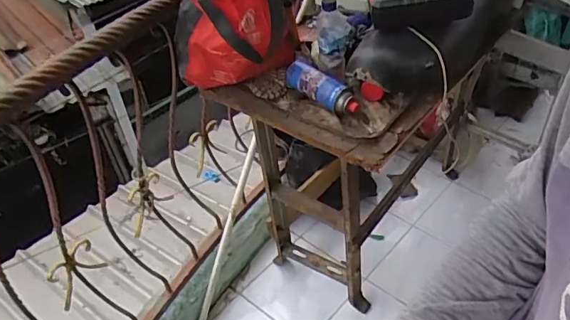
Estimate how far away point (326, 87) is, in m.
1.058
